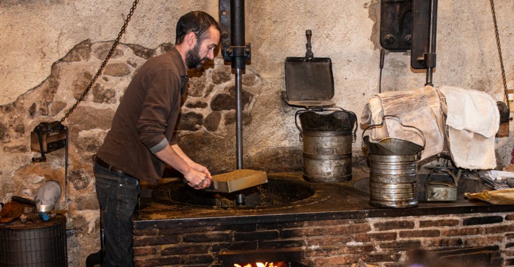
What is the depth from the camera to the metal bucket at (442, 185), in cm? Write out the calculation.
Edge pixels: (439, 167), (439, 201)
Physical size across the line of sight: about 26.1 cm
Size in the image = 201 - 167 = 34 px
Focal length: about 530 px
Distance from the camera = focal length * physical size / size in the image = 530 * 26.1 / 34 = 406.9 cm
